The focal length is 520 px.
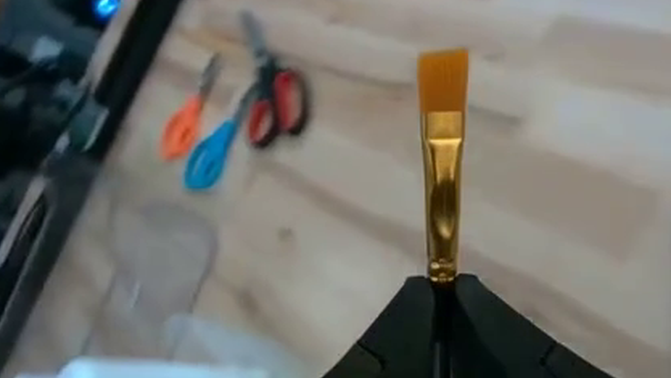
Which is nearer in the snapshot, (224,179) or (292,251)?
(292,251)

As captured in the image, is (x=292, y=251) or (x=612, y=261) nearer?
(x=612, y=261)

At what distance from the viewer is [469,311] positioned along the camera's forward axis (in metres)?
0.085

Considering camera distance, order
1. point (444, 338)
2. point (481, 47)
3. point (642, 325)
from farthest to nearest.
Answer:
point (481, 47)
point (642, 325)
point (444, 338)

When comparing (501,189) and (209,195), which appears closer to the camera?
(501,189)

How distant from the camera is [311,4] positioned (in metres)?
0.515

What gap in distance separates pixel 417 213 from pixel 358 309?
8.0 centimetres

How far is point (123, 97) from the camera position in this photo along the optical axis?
27.56 inches

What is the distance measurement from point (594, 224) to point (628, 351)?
0.070 metres

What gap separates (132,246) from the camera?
1.952ft

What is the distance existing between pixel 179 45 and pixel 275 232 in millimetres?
328

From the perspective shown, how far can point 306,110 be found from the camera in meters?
0.469

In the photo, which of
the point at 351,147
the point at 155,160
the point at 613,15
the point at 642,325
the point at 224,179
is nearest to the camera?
the point at 642,325

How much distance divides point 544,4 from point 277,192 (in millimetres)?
258

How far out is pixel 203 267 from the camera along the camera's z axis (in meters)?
0.499

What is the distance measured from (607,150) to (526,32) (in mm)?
105

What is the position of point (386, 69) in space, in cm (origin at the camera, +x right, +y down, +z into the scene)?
(4.2, -9.4, 42.0)

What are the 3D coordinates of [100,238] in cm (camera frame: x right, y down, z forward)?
(-27.3, 6.0, 64.9)

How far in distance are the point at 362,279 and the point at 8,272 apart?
52.8 cm

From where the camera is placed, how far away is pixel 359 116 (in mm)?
425

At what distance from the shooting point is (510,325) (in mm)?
78

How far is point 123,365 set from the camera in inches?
12.82

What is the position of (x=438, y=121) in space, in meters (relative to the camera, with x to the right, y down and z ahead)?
(0.019, -0.012, 0.096)
